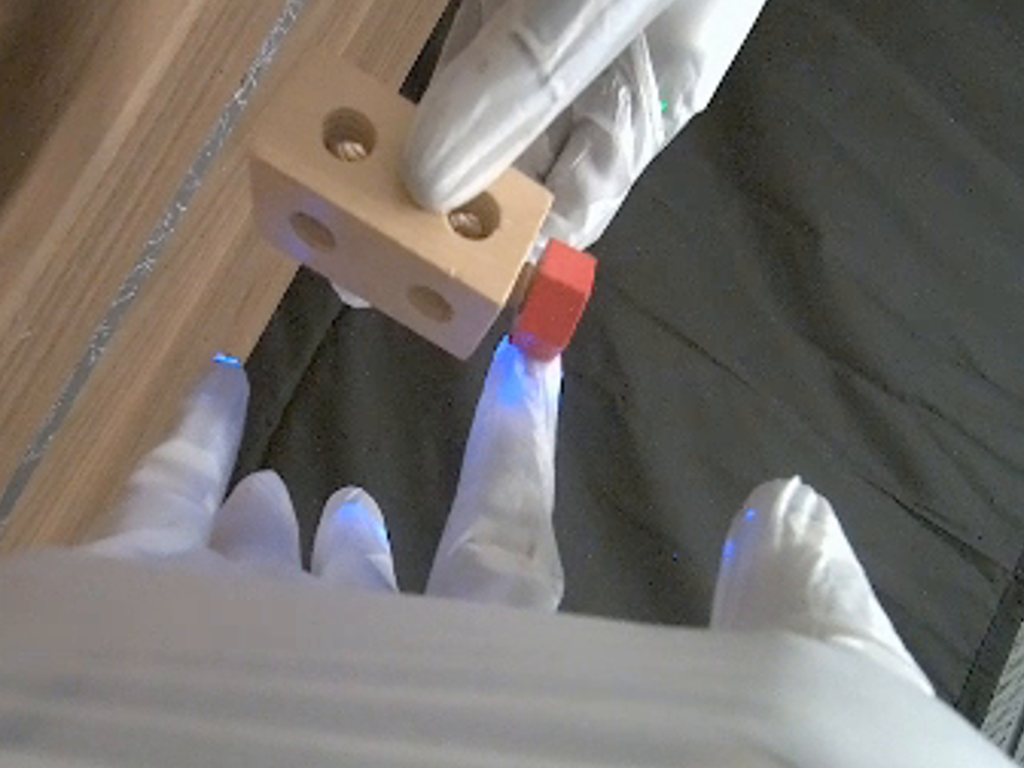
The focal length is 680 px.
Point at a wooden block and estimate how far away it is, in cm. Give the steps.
Position in the image: (397, 224)
Edges: (262, 114), (514, 291)
Size in pixels = sqrt((514 - 262)^2 + (291 - 114)^2) = 308 px
Real size: about 5.9 cm
Distance = focal length * real size / size in pixels = 680 * 5.9 / 308 = 13.0 cm
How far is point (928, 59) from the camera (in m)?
0.754
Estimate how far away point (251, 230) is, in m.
0.492
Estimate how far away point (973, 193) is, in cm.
75.2
